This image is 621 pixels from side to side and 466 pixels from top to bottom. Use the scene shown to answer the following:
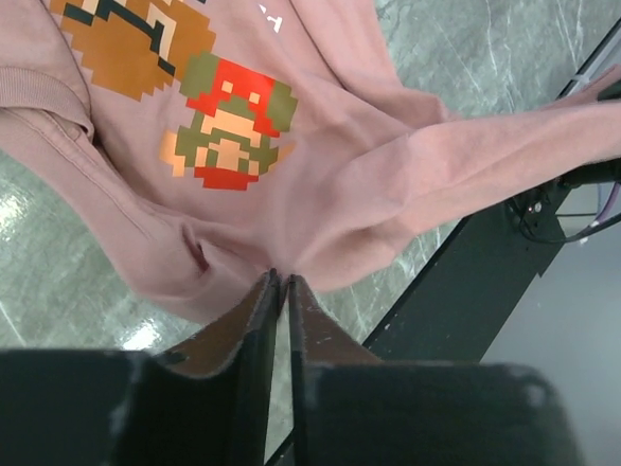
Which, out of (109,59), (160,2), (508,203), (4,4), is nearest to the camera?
(4,4)

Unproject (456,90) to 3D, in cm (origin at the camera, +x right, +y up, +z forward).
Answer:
(14.3, 14.0, 40.9)

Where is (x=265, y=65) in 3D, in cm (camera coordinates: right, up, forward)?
(-3.2, 12.0, 29.4)

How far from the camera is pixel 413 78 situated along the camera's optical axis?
0.38 metres

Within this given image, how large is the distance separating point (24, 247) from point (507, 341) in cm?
44.6

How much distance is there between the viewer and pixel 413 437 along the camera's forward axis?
0.03m

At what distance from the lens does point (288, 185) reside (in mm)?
287

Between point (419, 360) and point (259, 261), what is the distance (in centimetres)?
21.5

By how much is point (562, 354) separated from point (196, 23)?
1.701 ft

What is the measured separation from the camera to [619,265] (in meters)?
0.55

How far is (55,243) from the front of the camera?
0.813ft

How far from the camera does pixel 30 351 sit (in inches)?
1.34

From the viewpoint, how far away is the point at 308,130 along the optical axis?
0.31 metres

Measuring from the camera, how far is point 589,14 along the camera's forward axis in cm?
51.9

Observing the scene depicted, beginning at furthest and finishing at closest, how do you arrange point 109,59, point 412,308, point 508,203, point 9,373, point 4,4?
point 508,203, point 412,308, point 109,59, point 4,4, point 9,373

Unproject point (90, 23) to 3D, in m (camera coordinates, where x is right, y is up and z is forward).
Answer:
(-0.119, 0.113, 0.218)

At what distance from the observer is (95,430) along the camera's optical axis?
0.03 m

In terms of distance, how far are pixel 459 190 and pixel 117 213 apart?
7.77 inches

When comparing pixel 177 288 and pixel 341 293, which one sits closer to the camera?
pixel 177 288

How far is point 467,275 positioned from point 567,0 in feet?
1.18

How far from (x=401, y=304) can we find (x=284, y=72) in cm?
22.2

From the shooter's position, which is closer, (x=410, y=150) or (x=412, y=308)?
(x=410, y=150)

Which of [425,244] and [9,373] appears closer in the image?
[9,373]
